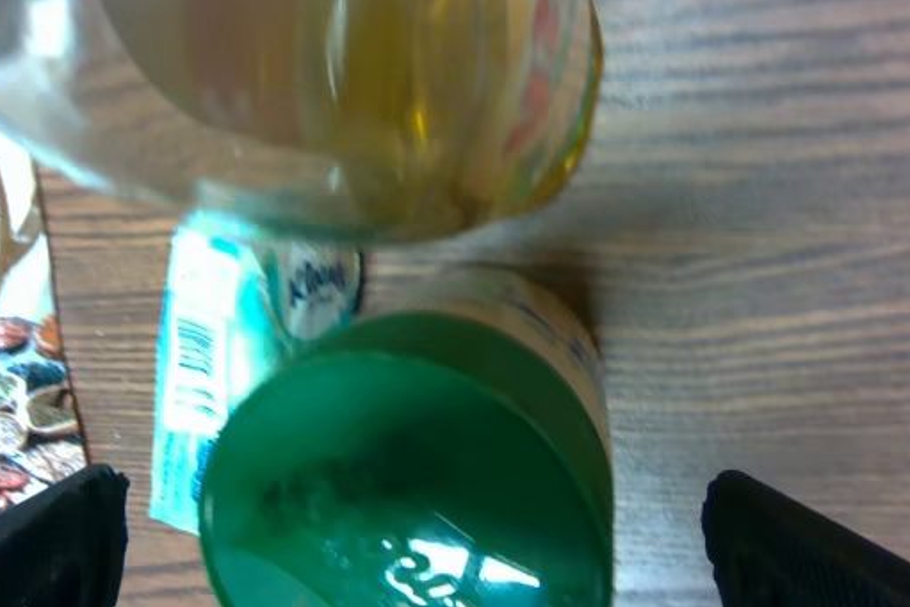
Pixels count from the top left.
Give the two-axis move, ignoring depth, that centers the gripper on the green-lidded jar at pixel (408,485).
Left: 0.3 cm, up: 1.0 cm

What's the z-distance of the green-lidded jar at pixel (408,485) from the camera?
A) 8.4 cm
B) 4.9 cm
A) 8.4 cm

